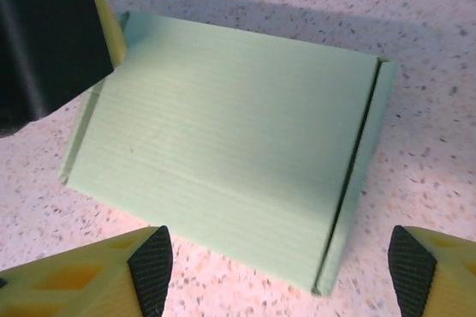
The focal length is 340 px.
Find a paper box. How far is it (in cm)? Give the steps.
Location: (231, 150)
Opposite edges: (193, 242), (257, 33)
Span in the image = sqrt((257 - 193)**2 + (242 - 33)**2) = 219 px
Real span ~ 10.2 cm
Depth = focal length * real span / span in the image = 340 * 10.2 / 219 = 15.8 cm
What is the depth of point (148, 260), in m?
0.08
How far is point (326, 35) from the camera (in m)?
0.20
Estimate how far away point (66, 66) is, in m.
0.13
